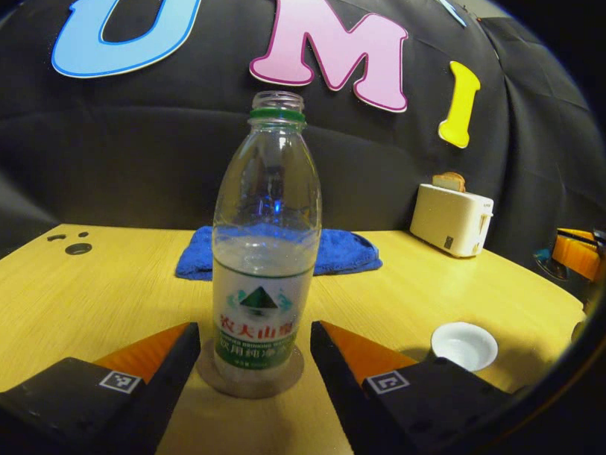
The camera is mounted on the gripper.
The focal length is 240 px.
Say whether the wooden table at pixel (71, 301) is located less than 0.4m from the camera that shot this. Yes
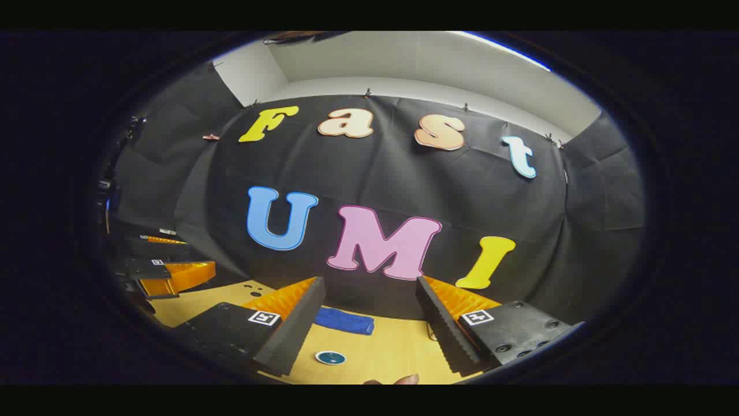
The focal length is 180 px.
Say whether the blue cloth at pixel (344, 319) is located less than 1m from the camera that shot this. Yes
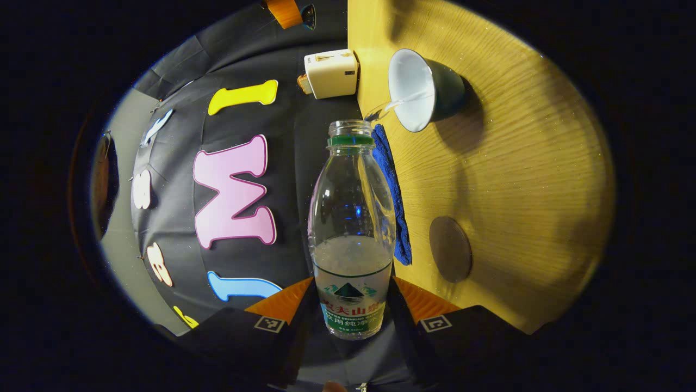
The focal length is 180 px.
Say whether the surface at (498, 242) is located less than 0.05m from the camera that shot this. No
